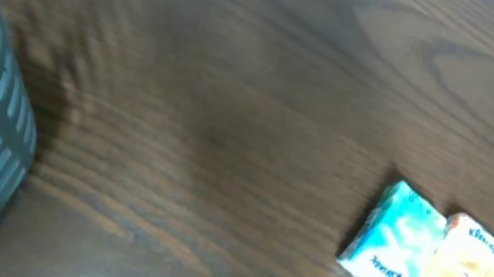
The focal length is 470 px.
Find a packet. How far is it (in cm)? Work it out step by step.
Pixel: (397, 238)
Endpoints: (366, 221), (422, 261)
Size in the image = sqrt((422 - 366)^2 + (261 - 221)^2) = 69 px
Physical size: about 4.8 cm
Depth = focal length * physical size / size in the image = 470 * 4.8 / 69 = 32.7 cm
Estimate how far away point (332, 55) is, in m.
0.391
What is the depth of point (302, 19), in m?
0.391
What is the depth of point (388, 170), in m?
0.380
